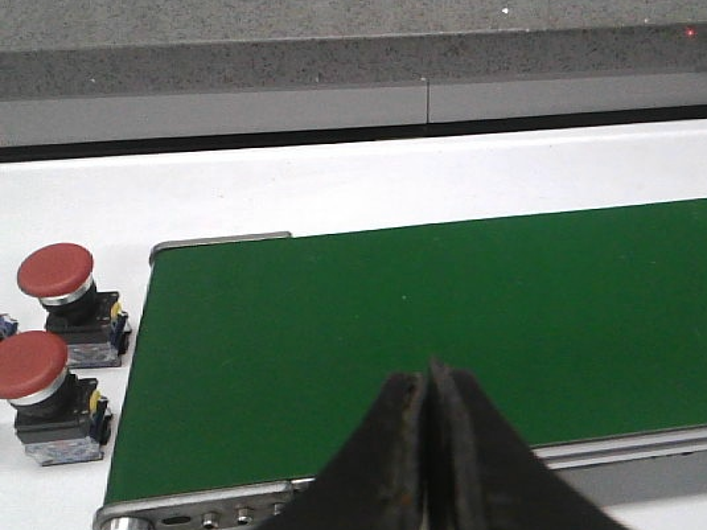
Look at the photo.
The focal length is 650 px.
The true width of the red button at (60,267) is 3.7 cm.
From the viewpoint of this photo, the red button at (60,267) is 35.1 cm away.
